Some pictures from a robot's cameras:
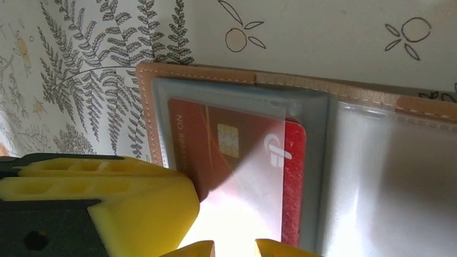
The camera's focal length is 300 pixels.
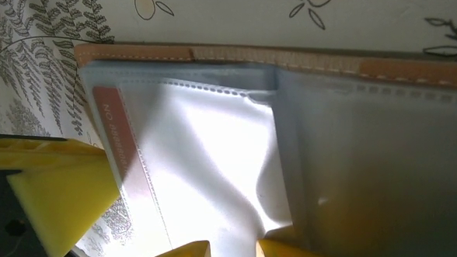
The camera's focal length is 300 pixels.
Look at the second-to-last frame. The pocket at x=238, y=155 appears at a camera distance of 10 cm.
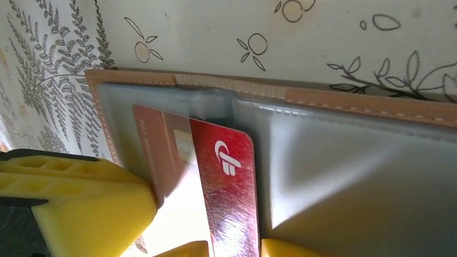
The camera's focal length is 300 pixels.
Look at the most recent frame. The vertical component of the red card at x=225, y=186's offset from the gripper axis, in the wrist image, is 2 cm up.
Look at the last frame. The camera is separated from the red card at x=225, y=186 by 9 cm.
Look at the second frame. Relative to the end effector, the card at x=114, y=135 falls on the left.
